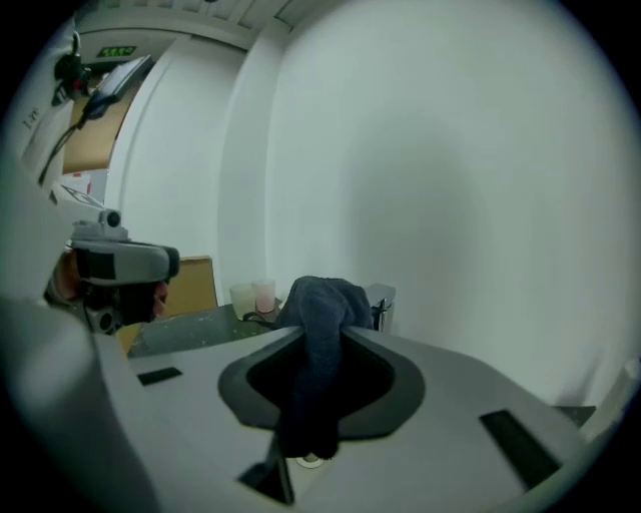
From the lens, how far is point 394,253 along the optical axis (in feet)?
0.904

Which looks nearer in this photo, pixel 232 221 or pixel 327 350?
pixel 327 350

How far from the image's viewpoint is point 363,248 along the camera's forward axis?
32.3 cm

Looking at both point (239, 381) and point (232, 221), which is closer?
point (239, 381)

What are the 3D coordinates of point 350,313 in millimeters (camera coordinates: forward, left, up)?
(101, -20, -42)

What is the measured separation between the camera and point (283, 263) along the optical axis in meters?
0.557

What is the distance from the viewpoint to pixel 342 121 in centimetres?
32.6

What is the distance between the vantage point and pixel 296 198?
47.5 cm

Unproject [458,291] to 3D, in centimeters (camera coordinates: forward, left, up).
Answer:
(19.5, -22.4, -6.2)

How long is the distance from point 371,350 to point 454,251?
0.775ft

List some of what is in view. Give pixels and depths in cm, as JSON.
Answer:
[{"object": "faucet", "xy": [384, 305], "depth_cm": 20.3}, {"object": "cloth", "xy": [323, 322], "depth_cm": 9.3}]

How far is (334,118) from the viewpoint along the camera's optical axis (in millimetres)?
342

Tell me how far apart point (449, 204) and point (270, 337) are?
29.6cm

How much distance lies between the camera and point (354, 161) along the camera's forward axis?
12.54 inches

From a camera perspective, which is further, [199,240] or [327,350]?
[199,240]

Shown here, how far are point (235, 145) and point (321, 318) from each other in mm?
734

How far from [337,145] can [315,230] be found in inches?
9.42

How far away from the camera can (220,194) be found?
1.649 ft
